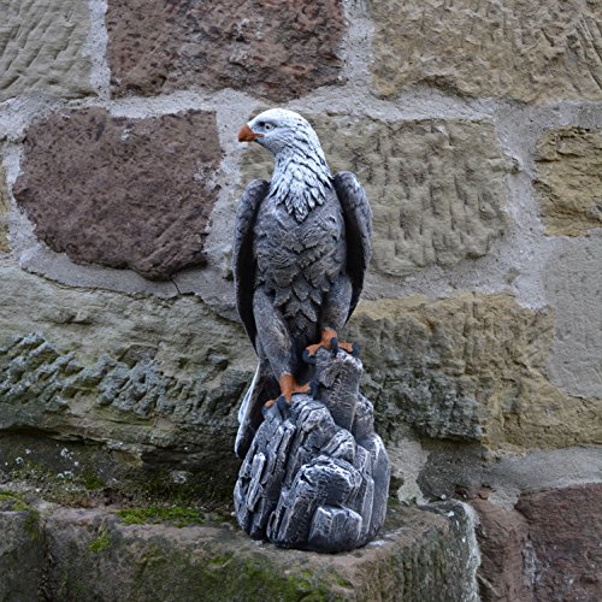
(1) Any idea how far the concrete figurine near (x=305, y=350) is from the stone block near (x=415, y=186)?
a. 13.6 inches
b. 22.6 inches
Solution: a.
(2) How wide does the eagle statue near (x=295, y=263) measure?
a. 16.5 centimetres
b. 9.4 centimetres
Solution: a.
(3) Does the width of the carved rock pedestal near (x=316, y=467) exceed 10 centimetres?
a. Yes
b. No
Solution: a.
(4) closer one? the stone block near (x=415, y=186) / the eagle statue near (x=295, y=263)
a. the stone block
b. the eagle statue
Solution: b.
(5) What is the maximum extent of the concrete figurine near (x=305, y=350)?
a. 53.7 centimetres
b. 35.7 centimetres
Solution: a.
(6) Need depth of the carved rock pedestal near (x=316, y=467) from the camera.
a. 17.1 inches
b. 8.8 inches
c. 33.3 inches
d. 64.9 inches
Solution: d.
